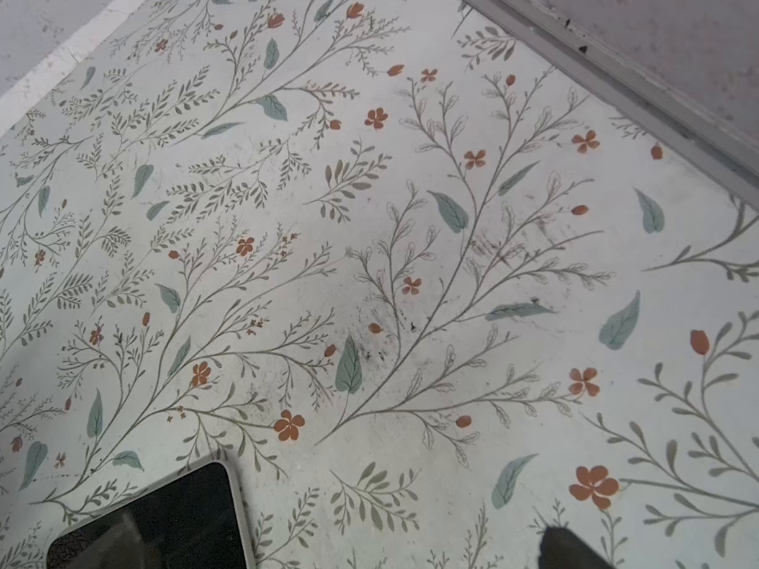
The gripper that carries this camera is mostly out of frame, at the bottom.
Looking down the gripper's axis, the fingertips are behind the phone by 0.113 meters.
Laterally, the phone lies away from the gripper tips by 0.095 meters to the left.
